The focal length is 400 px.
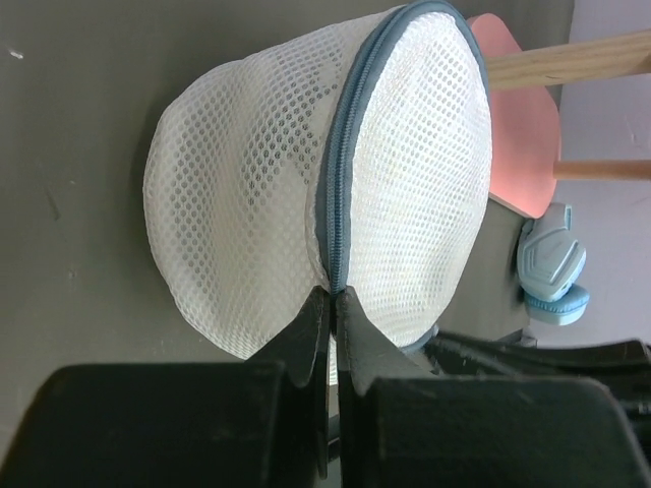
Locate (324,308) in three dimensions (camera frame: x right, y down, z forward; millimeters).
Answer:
(-2, 19, 119)

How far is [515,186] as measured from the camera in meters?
0.518

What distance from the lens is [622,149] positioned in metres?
0.690

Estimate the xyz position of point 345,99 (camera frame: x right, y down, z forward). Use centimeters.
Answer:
(0.5, -4.6, 12.6)

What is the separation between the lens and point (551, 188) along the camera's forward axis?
25.19 inches

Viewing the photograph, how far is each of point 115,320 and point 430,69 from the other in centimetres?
19.0

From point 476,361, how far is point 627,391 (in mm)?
73

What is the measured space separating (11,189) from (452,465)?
0.196 meters

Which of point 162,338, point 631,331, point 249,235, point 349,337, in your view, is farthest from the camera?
point 631,331

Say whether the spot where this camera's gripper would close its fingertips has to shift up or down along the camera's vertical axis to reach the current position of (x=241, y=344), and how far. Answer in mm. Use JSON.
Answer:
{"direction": "down", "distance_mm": 23}

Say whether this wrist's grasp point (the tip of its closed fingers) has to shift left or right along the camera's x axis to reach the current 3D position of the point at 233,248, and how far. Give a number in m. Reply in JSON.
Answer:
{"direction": "left", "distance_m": 0.038}

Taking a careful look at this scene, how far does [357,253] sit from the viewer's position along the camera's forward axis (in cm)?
16.3

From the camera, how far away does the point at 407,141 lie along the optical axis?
0.171 meters

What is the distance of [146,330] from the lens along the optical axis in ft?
0.692

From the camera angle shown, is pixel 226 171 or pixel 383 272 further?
pixel 383 272

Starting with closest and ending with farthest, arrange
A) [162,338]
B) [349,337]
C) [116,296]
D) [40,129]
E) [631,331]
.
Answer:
[349,337]
[40,129]
[116,296]
[162,338]
[631,331]

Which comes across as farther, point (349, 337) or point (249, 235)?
point (249, 235)

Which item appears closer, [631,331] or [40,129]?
[40,129]

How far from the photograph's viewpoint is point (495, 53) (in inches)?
16.40

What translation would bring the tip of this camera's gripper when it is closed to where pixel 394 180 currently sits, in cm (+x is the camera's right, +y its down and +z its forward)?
(2.7, -4.7, 2.3)

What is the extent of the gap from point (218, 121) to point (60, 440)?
0.141 meters

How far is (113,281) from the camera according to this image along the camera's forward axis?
0.639 feet

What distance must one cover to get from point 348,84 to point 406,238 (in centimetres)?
8.7

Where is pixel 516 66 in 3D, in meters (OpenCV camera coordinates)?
(0.158, -0.151, 0.334)

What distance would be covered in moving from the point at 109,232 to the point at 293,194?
4.36 inches

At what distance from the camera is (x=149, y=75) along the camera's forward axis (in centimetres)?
19.4

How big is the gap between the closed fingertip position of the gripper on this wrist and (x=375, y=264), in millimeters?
36
